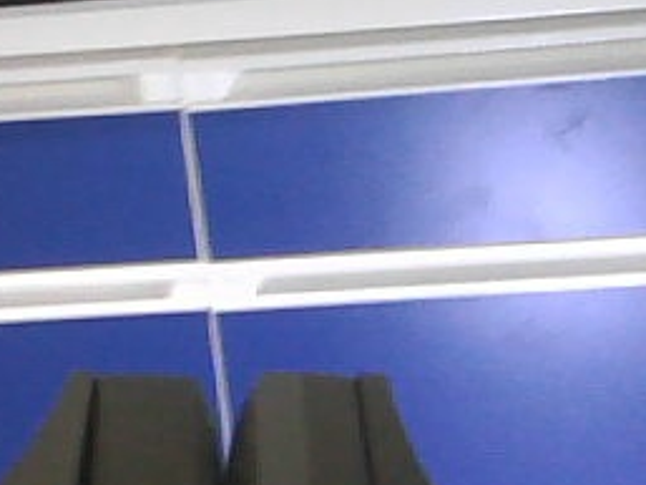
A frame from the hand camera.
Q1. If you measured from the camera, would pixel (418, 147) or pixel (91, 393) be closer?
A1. Pixel (91, 393).

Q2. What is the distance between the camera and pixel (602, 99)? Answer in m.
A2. Approximately 0.648m.

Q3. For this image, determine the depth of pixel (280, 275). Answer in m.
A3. Approximately 0.712m.

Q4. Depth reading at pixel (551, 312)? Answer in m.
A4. Approximately 0.735m.

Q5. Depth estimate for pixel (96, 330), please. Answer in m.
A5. Approximately 0.721m.

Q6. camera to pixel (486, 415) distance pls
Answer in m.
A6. Approximately 0.787m.

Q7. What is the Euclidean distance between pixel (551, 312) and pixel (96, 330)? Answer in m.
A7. Approximately 0.263m.

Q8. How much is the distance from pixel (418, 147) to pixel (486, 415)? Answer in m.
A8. Approximately 0.207m.

